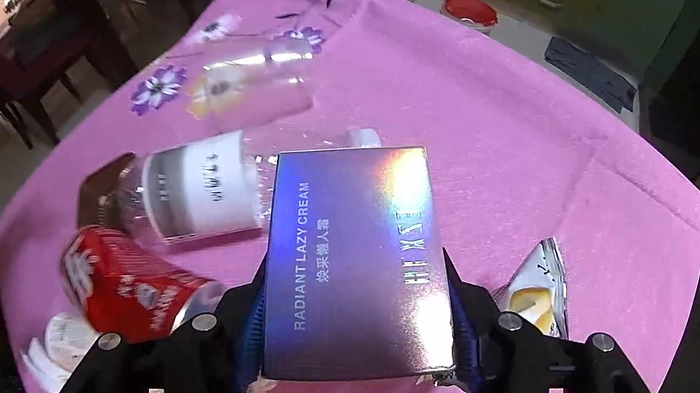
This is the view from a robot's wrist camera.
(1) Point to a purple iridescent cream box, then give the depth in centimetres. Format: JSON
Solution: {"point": [354, 253], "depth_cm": 9.6}
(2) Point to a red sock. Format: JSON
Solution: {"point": null}
